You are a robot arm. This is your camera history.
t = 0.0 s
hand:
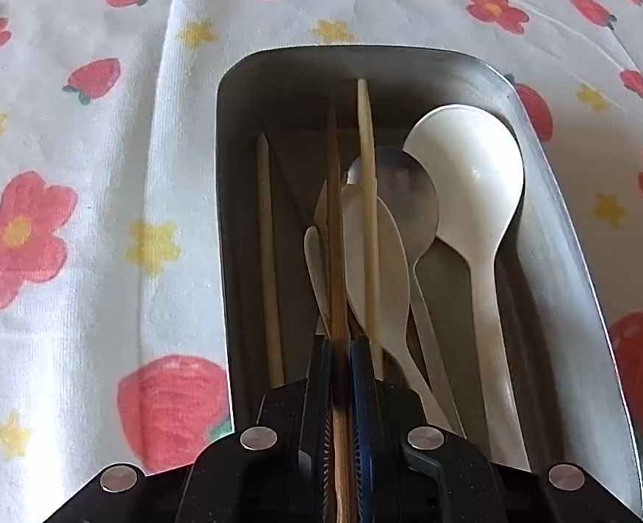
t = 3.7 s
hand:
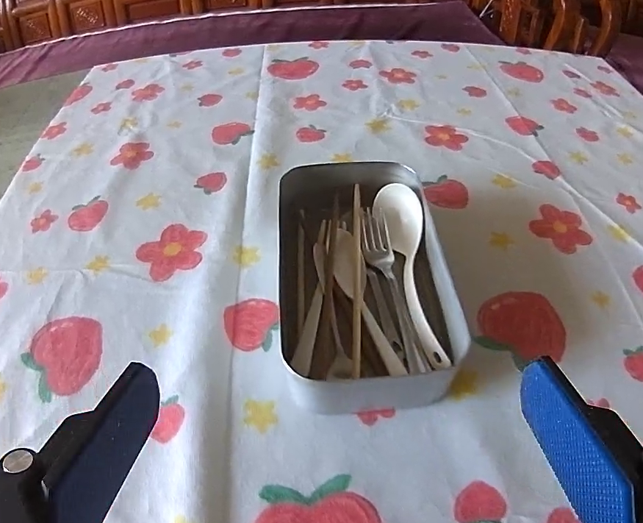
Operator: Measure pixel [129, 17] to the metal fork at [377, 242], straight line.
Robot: about 1.317 m
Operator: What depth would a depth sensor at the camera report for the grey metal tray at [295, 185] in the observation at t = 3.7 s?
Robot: about 0.408 m
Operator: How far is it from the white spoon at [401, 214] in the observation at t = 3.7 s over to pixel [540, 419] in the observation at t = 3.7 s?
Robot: about 0.306 m
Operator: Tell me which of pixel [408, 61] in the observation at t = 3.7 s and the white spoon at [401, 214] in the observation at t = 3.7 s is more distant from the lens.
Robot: pixel [408, 61] in the observation at t = 3.7 s
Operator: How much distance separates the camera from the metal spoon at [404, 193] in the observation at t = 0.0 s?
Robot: about 0.185 m
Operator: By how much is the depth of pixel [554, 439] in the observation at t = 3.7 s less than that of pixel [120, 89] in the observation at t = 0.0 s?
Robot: 0.126 m
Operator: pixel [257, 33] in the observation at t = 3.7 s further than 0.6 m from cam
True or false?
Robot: true
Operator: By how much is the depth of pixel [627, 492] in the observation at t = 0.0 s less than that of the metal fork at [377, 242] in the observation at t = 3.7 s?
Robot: 0.282 m
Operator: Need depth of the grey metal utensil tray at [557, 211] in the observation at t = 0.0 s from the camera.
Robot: about 0.152 m
